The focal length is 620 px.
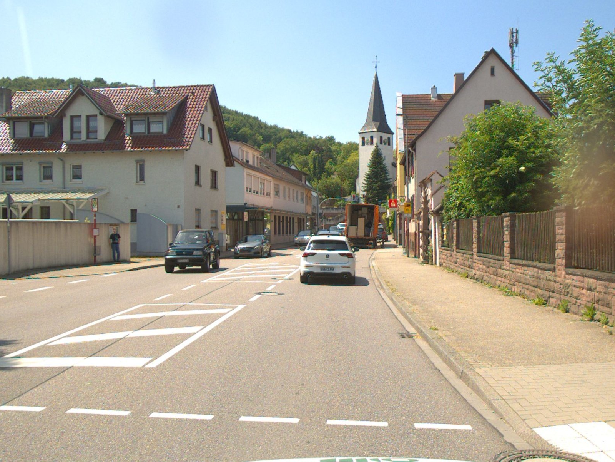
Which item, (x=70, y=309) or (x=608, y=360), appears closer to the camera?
(x=608, y=360)

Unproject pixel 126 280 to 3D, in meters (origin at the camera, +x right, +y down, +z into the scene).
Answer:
(-6.29, 1.62, 21.93)

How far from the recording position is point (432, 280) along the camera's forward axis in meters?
18.9

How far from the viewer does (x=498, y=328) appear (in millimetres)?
9435

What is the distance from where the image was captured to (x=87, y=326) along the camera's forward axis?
10203 millimetres

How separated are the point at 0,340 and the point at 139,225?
32.4m

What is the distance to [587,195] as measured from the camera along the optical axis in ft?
34.6

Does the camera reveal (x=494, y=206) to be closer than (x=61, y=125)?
Yes

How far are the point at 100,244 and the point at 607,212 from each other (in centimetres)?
2633

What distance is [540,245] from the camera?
506 inches

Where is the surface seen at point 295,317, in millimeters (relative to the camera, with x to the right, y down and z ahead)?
(-221, 1522, 11491)

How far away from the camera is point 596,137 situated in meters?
10.7

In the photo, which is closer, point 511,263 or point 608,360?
point 608,360

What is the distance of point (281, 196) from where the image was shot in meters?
70.3

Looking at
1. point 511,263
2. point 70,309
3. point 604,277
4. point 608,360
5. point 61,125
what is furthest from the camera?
point 61,125

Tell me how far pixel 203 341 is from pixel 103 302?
636 centimetres

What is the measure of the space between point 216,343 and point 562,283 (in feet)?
21.2

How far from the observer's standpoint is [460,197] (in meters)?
22.3

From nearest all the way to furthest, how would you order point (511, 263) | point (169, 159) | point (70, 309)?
point (70, 309)
point (511, 263)
point (169, 159)

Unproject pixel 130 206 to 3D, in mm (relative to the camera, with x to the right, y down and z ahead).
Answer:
(-11856, -1555, 42301)

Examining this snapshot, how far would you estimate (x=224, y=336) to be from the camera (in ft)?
30.6

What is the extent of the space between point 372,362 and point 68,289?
1314 cm

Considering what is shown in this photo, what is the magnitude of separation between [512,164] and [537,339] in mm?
10382
